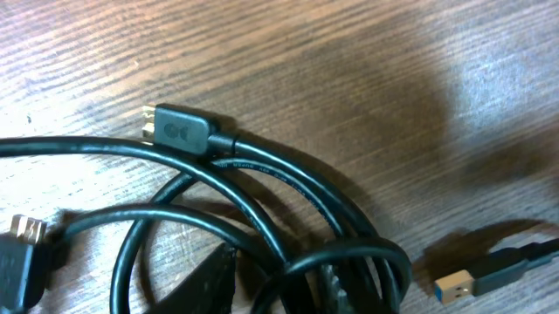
Question: From the wrist camera's view, toward which side should the blue USB plug at <475, 277> be moved to get in line with the gripper?
[A] left
[B] right
Answer: [A] left

Question: With the small plug at <179, 129> as the reference, is the blue USB plug at <475, 277> to its left or right in the image?
[A] right
[B] left
Answer: [A] right

Question: Which is it in the photo: is the small plug at <179, 129> up or down from the blue USB plug at <475, 277>?
[A] up
[B] down
Answer: [A] up

